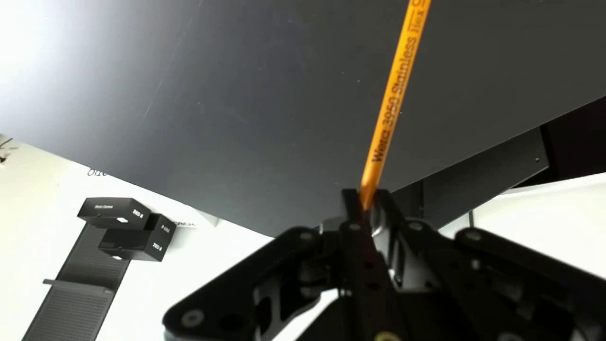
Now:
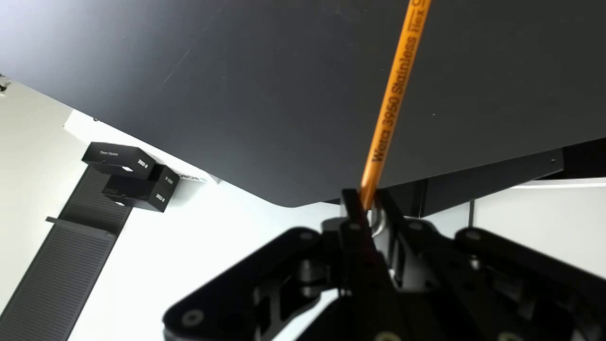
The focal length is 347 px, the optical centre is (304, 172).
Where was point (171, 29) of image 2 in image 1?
[143, 59]
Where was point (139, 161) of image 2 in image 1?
[134, 211]
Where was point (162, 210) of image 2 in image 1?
[159, 259]
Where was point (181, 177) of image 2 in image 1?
[177, 225]
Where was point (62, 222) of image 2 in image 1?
[59, 283]
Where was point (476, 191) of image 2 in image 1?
[470, 201]
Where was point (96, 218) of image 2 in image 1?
[94, 275]
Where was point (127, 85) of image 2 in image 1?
[110, 124]
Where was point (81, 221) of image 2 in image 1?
[78, 280]
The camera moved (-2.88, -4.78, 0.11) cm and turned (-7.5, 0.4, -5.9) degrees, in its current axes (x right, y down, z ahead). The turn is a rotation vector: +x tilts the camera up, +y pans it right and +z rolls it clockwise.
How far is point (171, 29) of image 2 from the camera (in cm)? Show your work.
In image 1: (143, 59)
Lens distortion: small
With the camera's turn undone = (143, 59) rotated by (7.5, -0.4, 5.9) degrees = (146, -12)
Disparity in y = -12 − 29 = -41 px
Pixels from centre = -12 − 172 = -184 px
Depth = (focal length × move down − pixels from centre × move ahead) ÷ disparity = (347 × (-4.78) − (-184) × 0.11) ÷ (-41) = (-1658.66 − (-20.24)) ÷ (-41) = -1638.42 ÷ (-41) = 40.0 cm
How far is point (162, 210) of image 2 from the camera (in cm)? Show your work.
In image 1: (159, 259)
Lens distortion: small
With the camera's turn undone = (159, 259) rotated by (7.5, -0.4, 5.9) degrees = (153, 197)
Disparity in y = 197 − 210 = -13 px
Pixels from centre = 197 − 172 = 25 px
Depth = (focal length × move down − pixels from centre × move ahead) ÷ disparity = (347 × (-4.78) − 25 × 0.11) ÷ (-13) = (-1658.66 − 2.75) ÷ (-13) = -1661.41 ÷ (-13) = 127.8 cm
